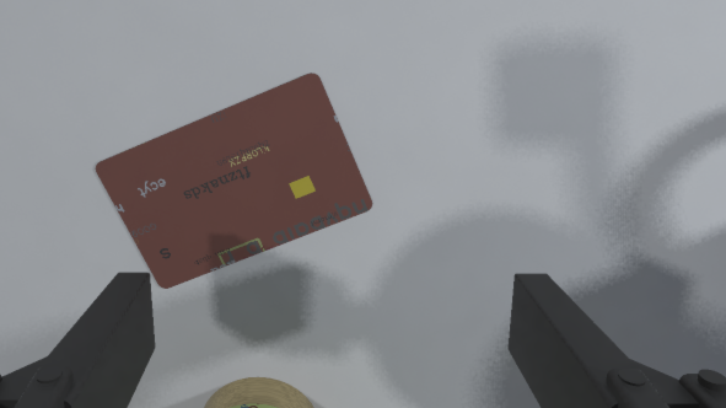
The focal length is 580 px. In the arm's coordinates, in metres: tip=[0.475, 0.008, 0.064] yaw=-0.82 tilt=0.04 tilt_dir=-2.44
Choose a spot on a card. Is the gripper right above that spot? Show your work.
Card: at (236, 182)
Spot straight below the gripper: (327, 233)
Offset right in the image: about -0.033 m
Offset up in the image: about 0.019 m
Image right, in the arm's axes = (cos(yaw), sin(yaw)) = (cos(-0.82), sin(-0.82)) = (0.682, -0.731)
Image up, in the arm's axes = (-sin(yaw), cos(yaw)) = (0.731, 0.682)
Move = offset right * image right + offset up * image up = -0.033 * (0.682, -0.731) + 0.019 * (0.731, 0.682) = (-0.009, 0.037) m
New position = tip + move = (0.475, 0.008) + (-0.009, 0.037) = (0.466, 0.045) m
Distance to move = sqrt((-0.009)^2 + 0.037^2) = 0.038 m
Lined up (within 0.02 m)? 0.038 >= 0.02, so no
